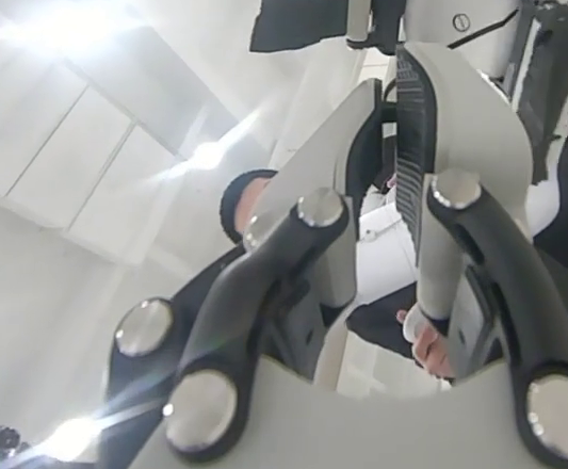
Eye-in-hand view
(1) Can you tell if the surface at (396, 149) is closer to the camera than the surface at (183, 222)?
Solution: Yes.
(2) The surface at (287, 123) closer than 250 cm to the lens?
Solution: No.
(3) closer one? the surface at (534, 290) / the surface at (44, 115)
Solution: The surface at (534, 290).
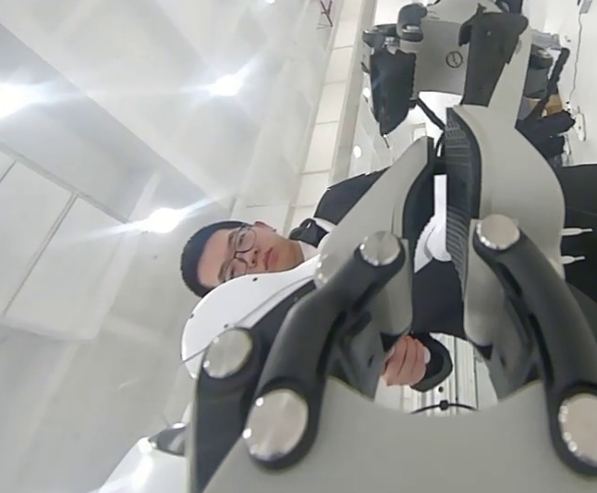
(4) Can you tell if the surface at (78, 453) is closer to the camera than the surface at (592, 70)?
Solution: No.
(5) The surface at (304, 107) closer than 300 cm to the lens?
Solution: No.
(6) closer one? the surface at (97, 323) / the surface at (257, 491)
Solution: The surface at (257, 491).
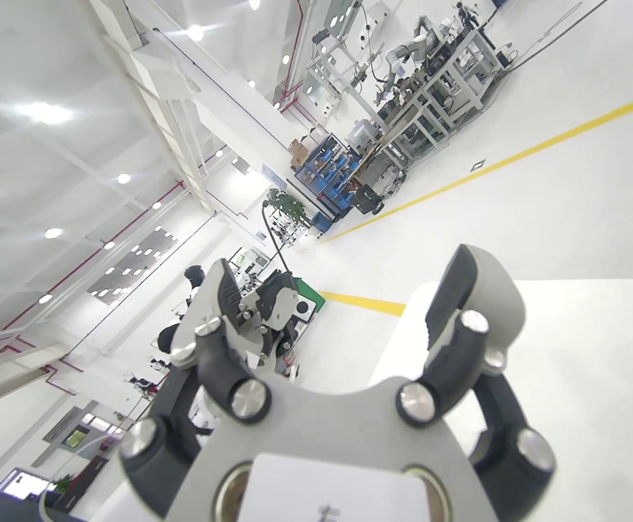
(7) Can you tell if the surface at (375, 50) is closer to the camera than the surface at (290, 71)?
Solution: Yes.
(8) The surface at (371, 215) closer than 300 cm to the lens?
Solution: No.
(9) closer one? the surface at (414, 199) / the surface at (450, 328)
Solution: The surface at (450, 328).
